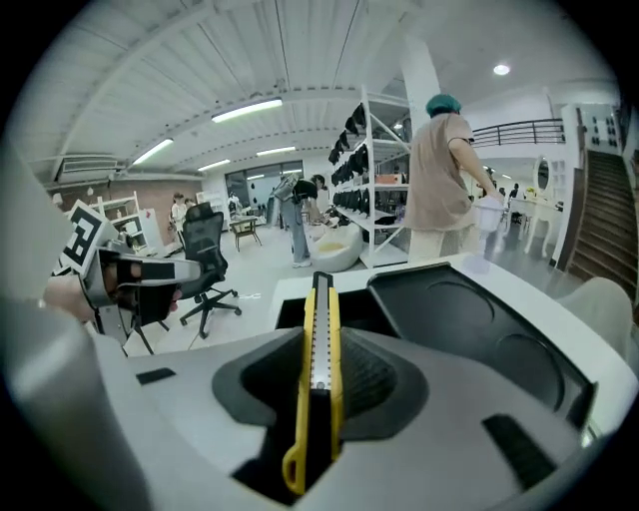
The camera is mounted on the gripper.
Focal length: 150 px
depth at point 344,236:
2.12 m.
the yellow utility knife at pixel 320,303 z-depth:
0.12 m.
farther one between point 269,260 and point 292,132:
Point 292,132.
point 309,194 camera distance:
1.90 m.
spatial distance point 344,236 to the yellow utility knife at pixel 320,303:
2.05 m.
